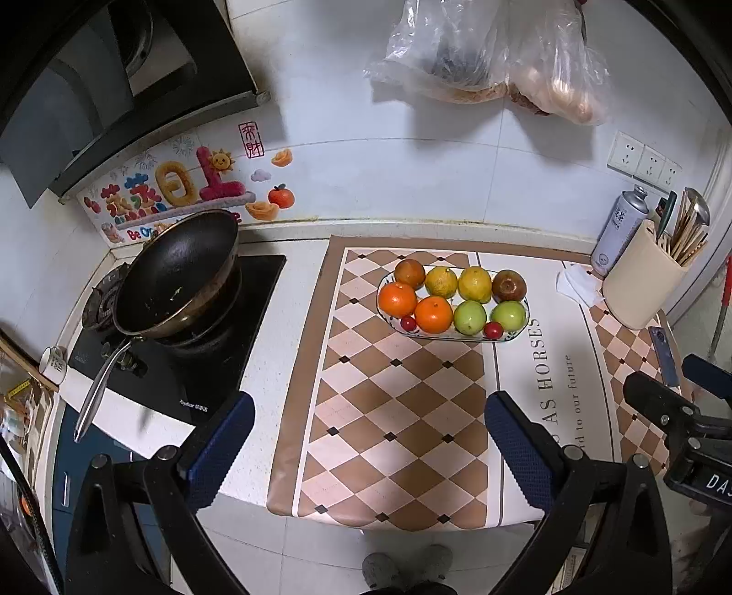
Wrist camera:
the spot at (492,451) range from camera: 13.4 inches.
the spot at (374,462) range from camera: 13.8 inches.
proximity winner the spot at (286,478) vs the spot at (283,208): The spot at (286,478).
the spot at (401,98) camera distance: 14.6 inches.
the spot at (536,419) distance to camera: 14.0 inches.
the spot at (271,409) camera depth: 16.0 inches.
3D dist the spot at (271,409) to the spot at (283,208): 17.0 inches.
